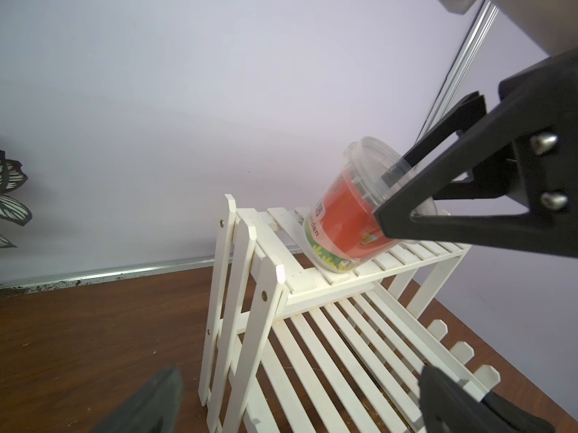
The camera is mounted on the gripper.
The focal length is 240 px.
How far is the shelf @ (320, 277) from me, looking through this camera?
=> ~16.9 centimeters.
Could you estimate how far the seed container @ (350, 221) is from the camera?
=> ~14.0 centimeters.
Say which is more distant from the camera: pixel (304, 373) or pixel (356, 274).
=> Pixel (304, 373).
